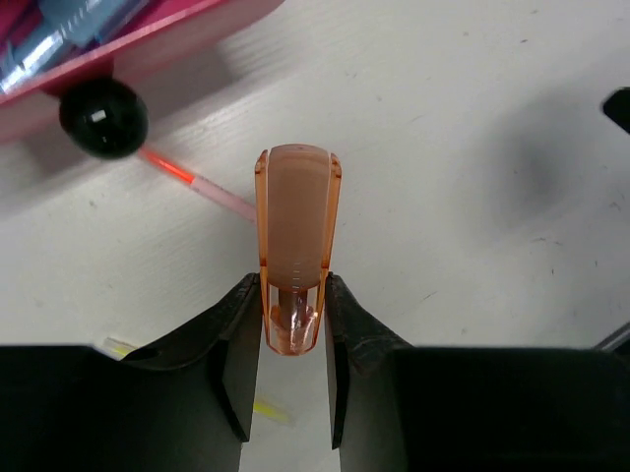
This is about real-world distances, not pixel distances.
[request] From the spot at (206,110), how far is the spot at (209,328)?
[reply] 18.5 centimeters
[request] 40 centimeters — is the spot at (206,110) closer than that to the camera? (yes/no)
[reply] yes
[request] Which of these is closer to the viewer: the spot at (395,206) or the spot at (209,328)?
[reply] That's the spot at (209,328).
[request] In the actual world, the spot at (224,419) is how far from the spot at (376,187)?
[reply] Looks like 22.5 centimeters.
[request] Need the farther of the spot at (224,419) and the spot at (376,187) from the camera.
[reply] The spot at (376,187), by depth.
[request] How long would a straight line from the spot at (477,112) to the spot at (395,206) be?
[reply] 9.6 centimeters or so.
[request] From where this photo was taken, how far away is the spot at (457,209)?
[reply] Around 30.3 centimeters.
[request] Tell me the distance from the viewpoint to the spot at (477,112).
[reply] 29.1 centimeters.
